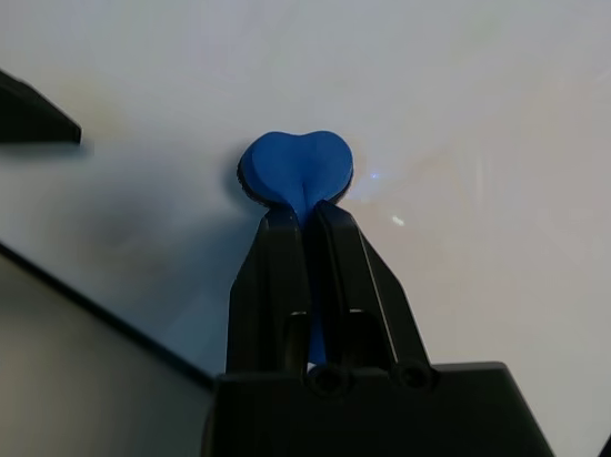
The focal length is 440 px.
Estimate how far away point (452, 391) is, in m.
0.068
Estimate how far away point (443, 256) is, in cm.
16.4
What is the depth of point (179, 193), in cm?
17.5
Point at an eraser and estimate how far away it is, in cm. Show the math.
Location: (298, 166)
Endpoints: (253, 143), (342, 194)
Size in pixels = sqrt((342 - 253)^2 + (194 - 143)^2) = 103 px
True size ≈ 3.3 cm
Distance from the camera = focal length * true size / size in pixels = 440 * 3.3 / 103 = 14.1 cm
